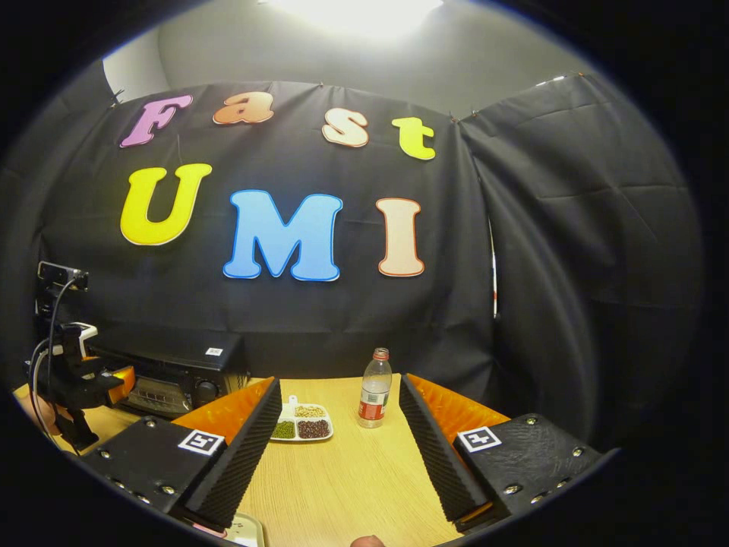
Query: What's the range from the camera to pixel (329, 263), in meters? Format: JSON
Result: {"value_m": 0.66}
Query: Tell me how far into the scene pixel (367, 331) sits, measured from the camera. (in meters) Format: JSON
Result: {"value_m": 0.70}
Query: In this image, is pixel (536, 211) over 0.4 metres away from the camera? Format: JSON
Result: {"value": true}
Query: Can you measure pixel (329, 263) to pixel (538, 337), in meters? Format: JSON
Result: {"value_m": 0.77}
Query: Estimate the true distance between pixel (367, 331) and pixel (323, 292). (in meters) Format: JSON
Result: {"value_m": 0.18}
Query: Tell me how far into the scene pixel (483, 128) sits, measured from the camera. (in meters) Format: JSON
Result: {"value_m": 0.87}
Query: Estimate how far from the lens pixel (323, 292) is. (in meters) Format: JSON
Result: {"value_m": 0.66}
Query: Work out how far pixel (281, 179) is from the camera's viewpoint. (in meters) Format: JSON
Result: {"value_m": 0.64}
